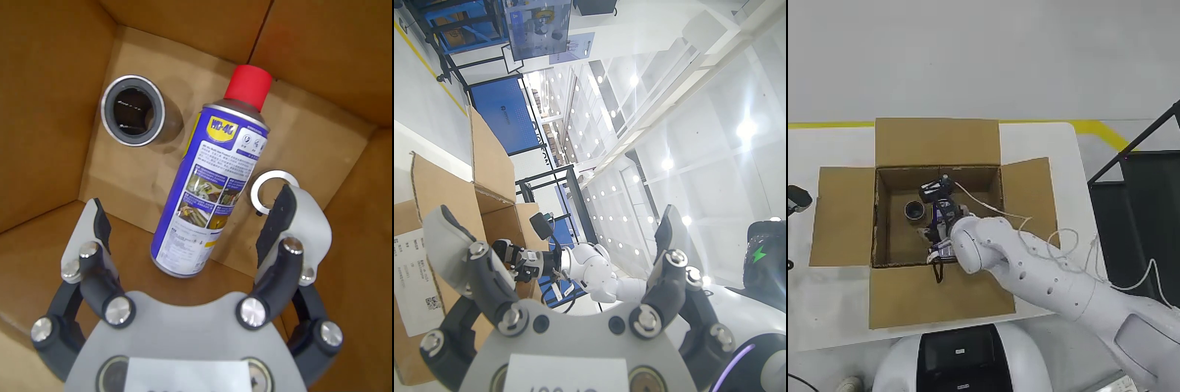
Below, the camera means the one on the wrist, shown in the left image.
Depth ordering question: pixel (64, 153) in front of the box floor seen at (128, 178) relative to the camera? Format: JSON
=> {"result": true}
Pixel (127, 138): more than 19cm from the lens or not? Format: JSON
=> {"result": false}
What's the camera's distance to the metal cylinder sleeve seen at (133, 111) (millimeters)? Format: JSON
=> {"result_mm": 151}
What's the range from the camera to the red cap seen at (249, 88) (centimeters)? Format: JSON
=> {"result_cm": 13.2}
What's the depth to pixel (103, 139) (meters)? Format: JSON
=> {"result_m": 0.205}
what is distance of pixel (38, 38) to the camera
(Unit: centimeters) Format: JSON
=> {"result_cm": 10.4}
